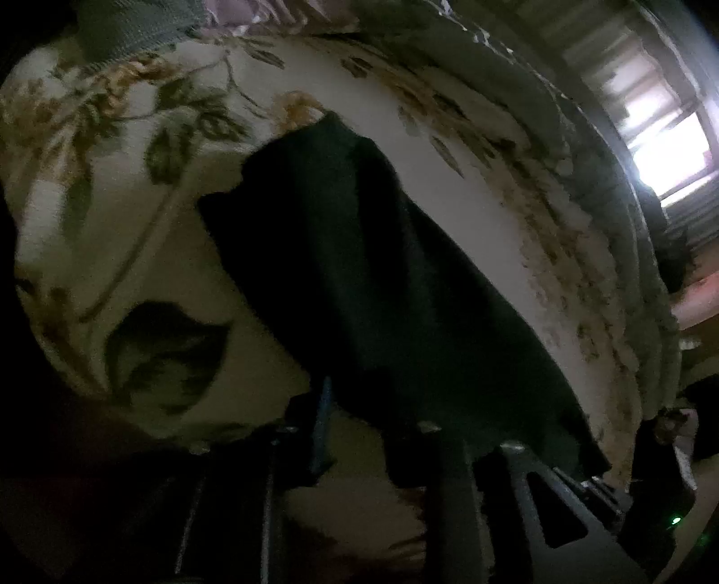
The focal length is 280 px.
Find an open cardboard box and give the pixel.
open cardboard box not found
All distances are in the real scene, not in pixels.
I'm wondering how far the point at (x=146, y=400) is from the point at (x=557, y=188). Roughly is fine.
approximately 79 cm
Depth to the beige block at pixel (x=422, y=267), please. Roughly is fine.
beige block not visible
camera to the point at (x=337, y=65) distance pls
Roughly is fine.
approximately 30 cm
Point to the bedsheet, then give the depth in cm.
(x=450, y=148), 35 cm
